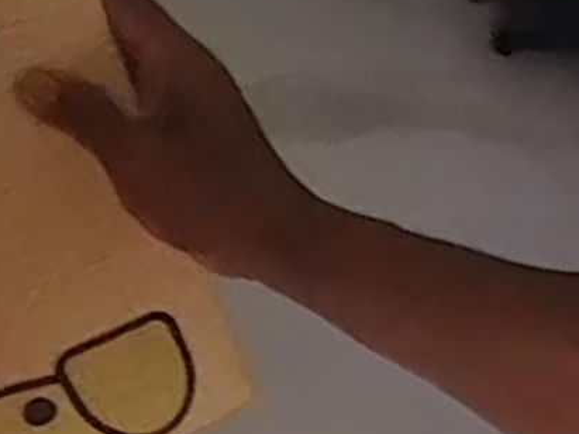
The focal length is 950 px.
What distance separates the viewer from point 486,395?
37.8cm

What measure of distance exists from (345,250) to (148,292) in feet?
0.407

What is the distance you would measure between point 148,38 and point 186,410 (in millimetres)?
220

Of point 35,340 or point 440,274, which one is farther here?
point 35,340

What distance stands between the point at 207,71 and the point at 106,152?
5.2cm

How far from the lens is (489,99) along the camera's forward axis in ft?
2.285

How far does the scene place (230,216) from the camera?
383mm

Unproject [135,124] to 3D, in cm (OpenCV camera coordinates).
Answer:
(-6.0, -3.6, 37.4)

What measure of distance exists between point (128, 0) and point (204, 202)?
8.4 centimetres

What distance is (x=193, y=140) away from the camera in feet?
1.242

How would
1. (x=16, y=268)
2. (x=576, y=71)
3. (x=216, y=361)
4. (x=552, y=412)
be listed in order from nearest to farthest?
1. (x=552, y=412)
2. (x=16, y=268)
3. (x=216, y=361)
4. (x=576, y=71)

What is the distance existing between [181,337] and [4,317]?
0.283 feet

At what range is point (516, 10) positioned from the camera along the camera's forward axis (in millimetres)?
690

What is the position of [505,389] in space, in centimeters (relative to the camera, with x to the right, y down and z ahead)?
(8.5, 6.8, 37.4)

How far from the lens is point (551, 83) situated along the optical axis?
680mm

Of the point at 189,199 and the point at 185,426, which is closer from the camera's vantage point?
the point at 189,199

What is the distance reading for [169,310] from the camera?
47.3cm

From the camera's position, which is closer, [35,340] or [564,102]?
[35,340]

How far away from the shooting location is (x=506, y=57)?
2.245 ft

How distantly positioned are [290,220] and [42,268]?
12.6 cm

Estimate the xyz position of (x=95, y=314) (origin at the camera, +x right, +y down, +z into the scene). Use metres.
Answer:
(-0.092, 0.047, 0.460)

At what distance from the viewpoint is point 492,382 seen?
0.375m

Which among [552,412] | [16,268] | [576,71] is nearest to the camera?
[552,412]
